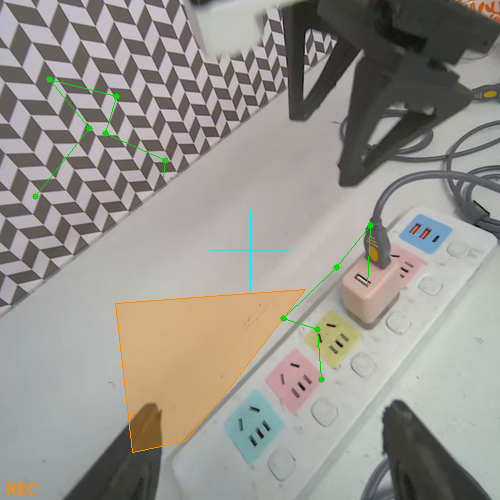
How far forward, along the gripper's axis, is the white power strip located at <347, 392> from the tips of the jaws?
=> 4.5 inches.
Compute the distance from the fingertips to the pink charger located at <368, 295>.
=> 7.3 inches.
